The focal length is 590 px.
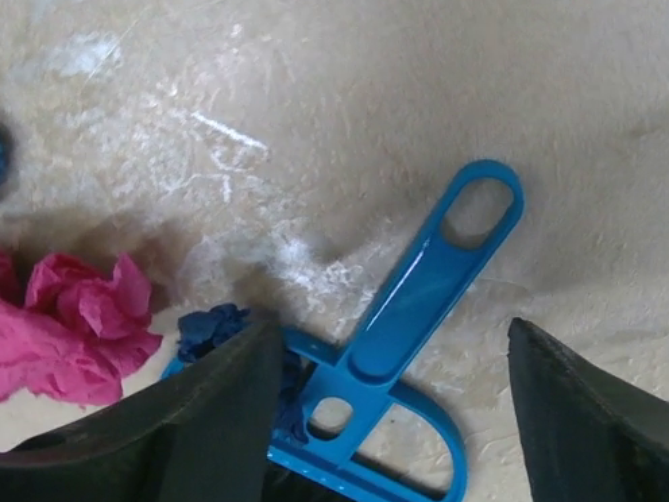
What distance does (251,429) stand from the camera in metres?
0.111

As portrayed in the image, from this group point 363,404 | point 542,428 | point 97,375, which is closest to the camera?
point 542,428

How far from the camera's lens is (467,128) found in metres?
0.138

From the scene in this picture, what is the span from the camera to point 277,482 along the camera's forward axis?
207 millimetres

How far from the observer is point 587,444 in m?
0.078

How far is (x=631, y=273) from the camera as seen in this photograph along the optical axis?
0.145m

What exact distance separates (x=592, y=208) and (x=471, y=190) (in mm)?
31

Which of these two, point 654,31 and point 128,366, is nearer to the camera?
point 654,31

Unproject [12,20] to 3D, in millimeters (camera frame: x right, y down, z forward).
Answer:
(-77, -56, 151)

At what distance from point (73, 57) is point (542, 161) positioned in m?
0.118

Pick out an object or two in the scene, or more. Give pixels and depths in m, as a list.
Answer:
- blue brush (418, 289): 0.158 m

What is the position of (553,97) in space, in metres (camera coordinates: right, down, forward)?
(0.050, -0.035, 0.130)

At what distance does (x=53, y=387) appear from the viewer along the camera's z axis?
0.161 metres

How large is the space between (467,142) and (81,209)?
0.110m

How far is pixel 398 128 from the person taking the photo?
0.142m

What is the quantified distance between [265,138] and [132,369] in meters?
0.073

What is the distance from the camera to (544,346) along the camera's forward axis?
122mm

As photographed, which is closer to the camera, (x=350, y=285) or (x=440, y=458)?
(x=350, y=285)
